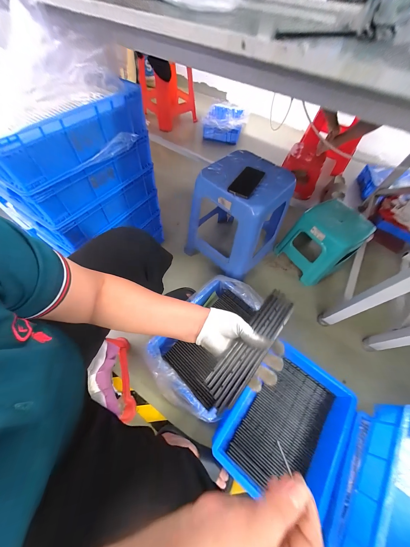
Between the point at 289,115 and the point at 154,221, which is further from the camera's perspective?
the point at 289,115

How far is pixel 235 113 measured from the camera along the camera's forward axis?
156.1 cm

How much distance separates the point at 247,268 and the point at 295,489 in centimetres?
67.5

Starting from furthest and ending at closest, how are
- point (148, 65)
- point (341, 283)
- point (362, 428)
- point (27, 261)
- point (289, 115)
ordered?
point (148, 65) → point (289, 115) → point (341, 283) → point (362, 428) → point (27, 261)

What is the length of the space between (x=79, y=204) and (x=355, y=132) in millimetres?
1347

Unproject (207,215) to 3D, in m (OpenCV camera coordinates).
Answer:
(0.012, -0.298, 0.971)

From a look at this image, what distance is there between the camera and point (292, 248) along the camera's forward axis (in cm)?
90.8

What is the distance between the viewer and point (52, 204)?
484mm

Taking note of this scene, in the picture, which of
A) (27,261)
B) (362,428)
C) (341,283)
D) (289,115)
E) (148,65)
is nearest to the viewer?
(27,261)

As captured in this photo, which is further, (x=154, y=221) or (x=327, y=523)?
(x=154, y=221)

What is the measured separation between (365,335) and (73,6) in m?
1.34

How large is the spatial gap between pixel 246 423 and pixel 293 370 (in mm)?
253

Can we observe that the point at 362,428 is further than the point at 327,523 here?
Yes

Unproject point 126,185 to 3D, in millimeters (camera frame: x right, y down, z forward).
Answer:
(-264, -297, 637)

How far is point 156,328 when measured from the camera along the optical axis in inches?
12.63

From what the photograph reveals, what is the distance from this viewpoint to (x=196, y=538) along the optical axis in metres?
0.17

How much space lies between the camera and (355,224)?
2.523ft

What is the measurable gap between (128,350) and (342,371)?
0.91m

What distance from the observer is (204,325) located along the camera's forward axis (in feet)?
1.06

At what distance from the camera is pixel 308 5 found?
410mm

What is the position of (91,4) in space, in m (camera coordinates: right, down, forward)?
(-0.225, -0.534, 0.374)

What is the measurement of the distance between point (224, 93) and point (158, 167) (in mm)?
1149

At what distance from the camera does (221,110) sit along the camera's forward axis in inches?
59.94
